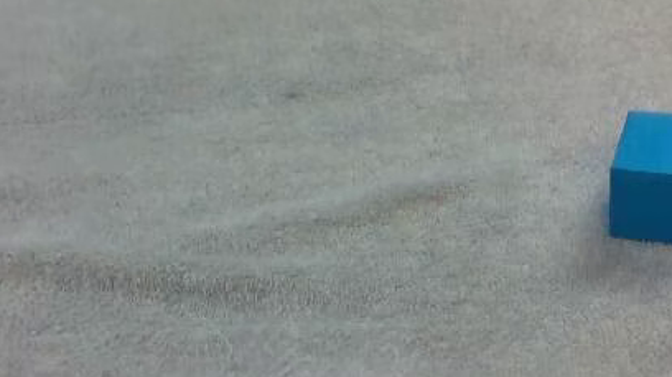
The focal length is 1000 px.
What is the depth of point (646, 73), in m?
0.515
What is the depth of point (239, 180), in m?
0.509
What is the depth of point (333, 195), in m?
0.490
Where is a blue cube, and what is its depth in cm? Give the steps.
Pixel: (666, 162)
Endpoints: (655, 241), (670, 114)
Size in pixels = sqrt((670 - 655)**2 + (241 - 114)**2) = 128 px
True size ~ 5.5 cm
Distance from the camera = focal length * true size / size in pixels = 1000 * 5.5 / 128 = 43.0 cm
